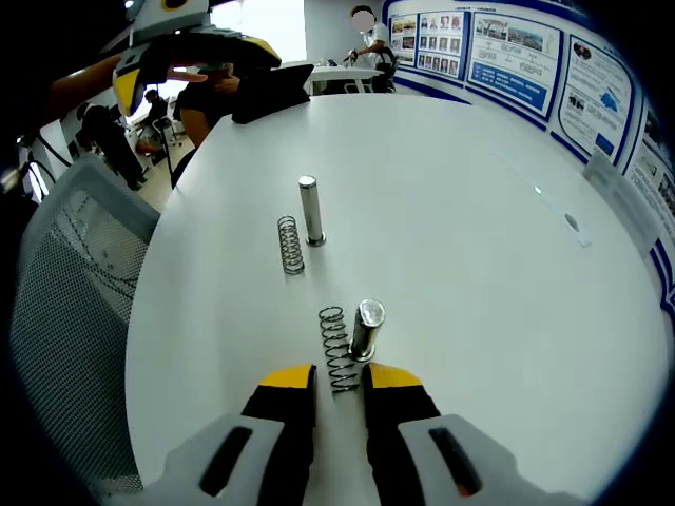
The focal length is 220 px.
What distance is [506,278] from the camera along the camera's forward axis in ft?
0.509

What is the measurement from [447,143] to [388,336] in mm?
354

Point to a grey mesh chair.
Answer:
(62, 294)

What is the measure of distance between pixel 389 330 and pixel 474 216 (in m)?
0.157

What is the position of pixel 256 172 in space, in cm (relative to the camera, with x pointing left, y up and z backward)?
(11.0, 11.6, -25.9)

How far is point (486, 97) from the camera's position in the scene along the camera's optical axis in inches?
60.07

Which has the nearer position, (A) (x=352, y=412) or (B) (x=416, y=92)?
(A) (x=352, y=412)

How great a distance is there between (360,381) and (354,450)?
0.044 m

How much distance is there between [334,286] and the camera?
0.157 meters

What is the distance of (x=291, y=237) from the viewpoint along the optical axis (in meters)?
0.178

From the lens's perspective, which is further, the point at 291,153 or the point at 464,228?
the point at 291,153

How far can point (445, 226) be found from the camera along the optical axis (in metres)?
0.193

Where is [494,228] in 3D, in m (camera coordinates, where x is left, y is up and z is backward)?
(-0.160, 0.035, -0.193)

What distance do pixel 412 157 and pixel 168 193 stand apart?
250.2 cm

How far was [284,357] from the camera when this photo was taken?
0.412 feet

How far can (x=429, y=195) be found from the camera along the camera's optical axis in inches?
8.71

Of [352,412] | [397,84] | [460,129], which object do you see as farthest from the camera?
[397,84]

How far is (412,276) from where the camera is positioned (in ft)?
0.524
